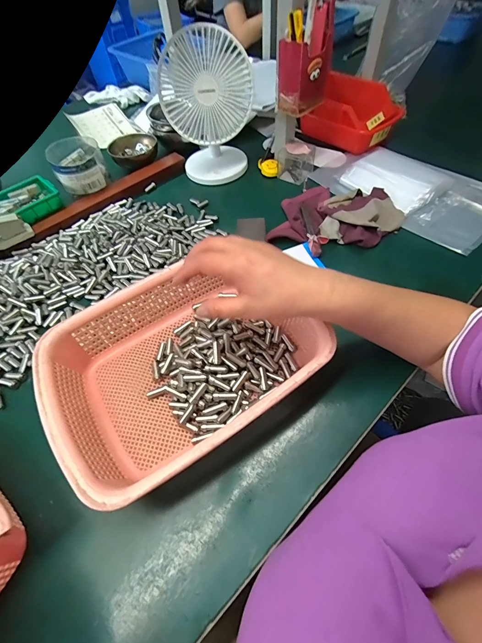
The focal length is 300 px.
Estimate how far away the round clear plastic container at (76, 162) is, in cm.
61.1
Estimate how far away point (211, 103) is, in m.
0.507
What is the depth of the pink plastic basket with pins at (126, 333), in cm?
35.4
